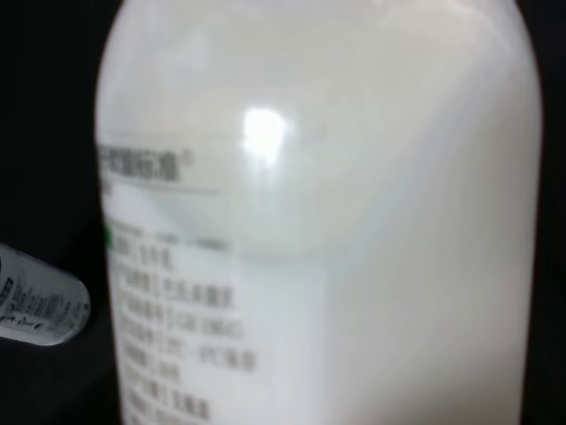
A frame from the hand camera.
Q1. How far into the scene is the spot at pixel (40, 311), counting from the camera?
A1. Close to 312 millimeters.

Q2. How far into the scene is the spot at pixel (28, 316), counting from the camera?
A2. Close to 305 millimeters.

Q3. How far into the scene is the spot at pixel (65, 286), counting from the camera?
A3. Close to 336 millimeters.

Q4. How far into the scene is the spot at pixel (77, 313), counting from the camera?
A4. Close to 351 millimeters.

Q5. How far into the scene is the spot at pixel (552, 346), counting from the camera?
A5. Close to 328 millimeters.

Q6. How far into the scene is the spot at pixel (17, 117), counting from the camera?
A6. Close to 448 millimeters.

